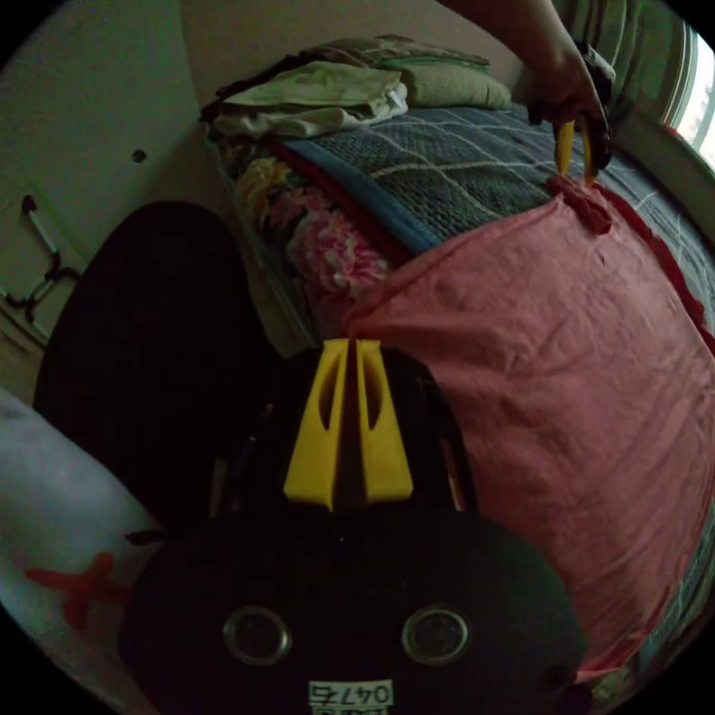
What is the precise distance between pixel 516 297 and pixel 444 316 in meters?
0.066

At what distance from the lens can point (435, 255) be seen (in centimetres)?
17.7

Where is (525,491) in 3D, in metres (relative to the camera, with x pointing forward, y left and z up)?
(0.118, -0.098, -0.080)

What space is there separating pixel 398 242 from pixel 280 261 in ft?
0.403

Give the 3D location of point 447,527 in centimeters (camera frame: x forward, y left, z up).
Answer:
(4.7, -2.0, -3.8)

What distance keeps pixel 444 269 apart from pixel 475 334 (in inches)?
2.20

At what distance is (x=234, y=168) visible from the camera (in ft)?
1.024

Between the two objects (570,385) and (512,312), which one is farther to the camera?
(512,312)

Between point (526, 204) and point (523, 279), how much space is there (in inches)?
6.07

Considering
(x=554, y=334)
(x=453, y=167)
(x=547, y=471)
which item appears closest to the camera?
(x=547, y=471)

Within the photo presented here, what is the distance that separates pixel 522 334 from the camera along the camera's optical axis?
157 millimetres

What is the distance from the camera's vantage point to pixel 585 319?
0.530ft

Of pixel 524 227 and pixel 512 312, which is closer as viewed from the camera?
pixel 512 312

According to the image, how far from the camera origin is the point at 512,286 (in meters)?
0.173

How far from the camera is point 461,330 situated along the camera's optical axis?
0.523ft

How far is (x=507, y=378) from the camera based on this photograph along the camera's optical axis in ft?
0.479

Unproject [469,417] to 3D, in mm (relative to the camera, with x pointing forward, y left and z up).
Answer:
(144, -68, -38)

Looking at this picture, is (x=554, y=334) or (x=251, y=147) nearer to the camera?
(x=554, y=334)

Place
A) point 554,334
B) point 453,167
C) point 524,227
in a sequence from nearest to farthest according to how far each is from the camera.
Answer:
point 554,334 < point 524,227 < point 453,167

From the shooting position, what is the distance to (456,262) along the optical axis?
0.587ft

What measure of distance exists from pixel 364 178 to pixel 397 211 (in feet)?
0.220

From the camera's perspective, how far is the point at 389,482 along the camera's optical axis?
6.3 centimetres

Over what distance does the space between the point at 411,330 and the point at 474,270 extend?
2.99 inches
